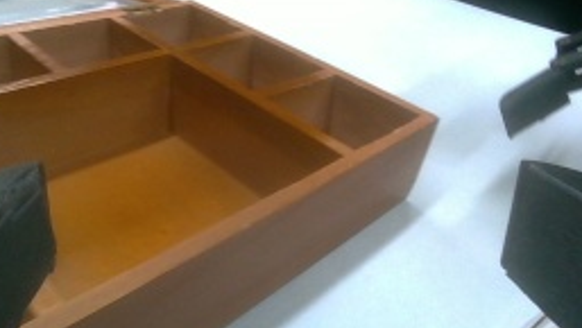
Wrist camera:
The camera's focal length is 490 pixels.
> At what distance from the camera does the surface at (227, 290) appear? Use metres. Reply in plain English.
The surface at (227, 290) has a depth from the camera of 0.173 meters.
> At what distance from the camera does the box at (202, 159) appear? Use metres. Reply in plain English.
The box at (202, 159) has a depth from the camera of 0.268 meters.
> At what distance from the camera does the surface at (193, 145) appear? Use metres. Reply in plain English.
The surface at (193, 145) has a depth from the camera of 0.274 meters.
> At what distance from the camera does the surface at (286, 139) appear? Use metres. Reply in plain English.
The surface at (286, 139) has a depth from the camera of 0.223 meters.
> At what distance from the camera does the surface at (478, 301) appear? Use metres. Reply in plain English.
The surface at (478, 301) has a depth from the camera of 0.227 meters.
